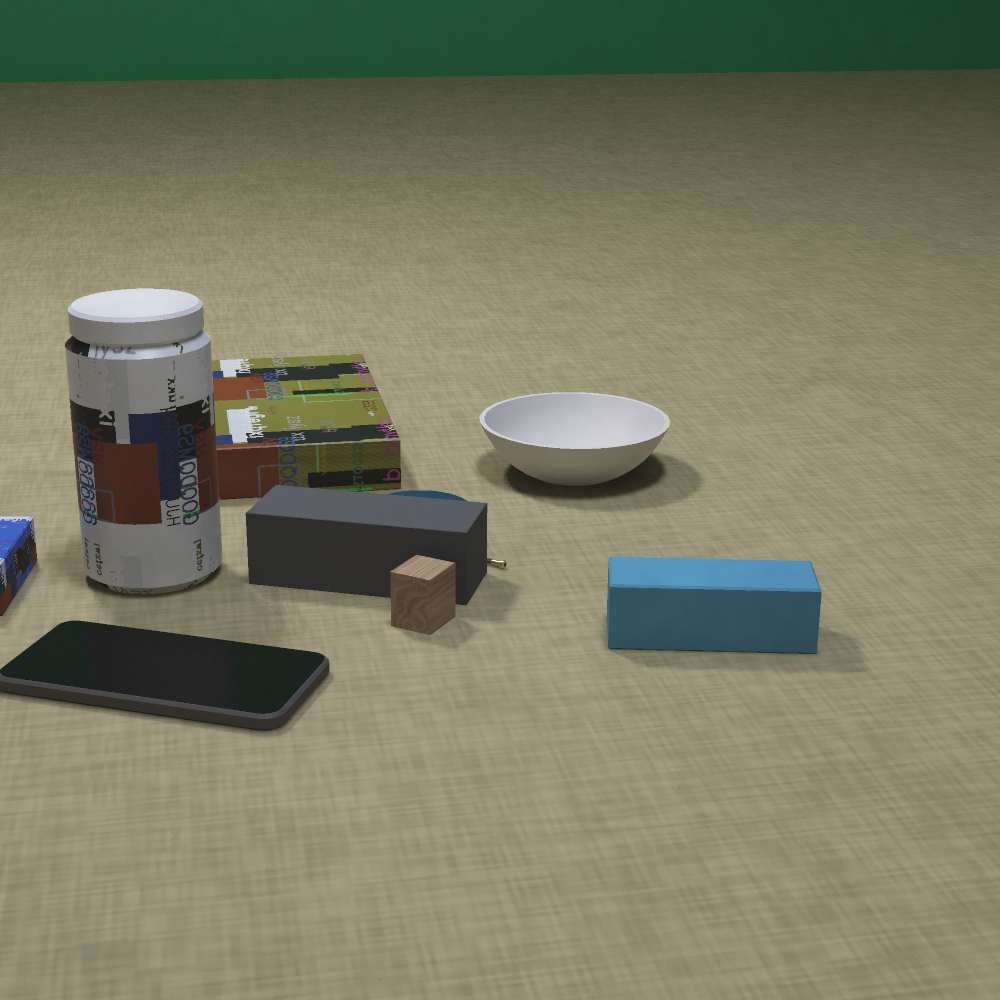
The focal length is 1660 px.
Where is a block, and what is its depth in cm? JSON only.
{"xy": [361, 539], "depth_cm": 85.6}
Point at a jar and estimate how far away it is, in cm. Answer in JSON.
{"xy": [144, 439], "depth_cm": 83.1}
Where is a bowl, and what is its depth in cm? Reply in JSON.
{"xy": [574, 429], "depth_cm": 109.0}
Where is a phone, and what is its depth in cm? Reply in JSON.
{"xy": [166, 674], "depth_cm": 75.9}
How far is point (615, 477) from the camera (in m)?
1.03
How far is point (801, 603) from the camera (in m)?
0.79
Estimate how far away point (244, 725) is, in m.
0.73
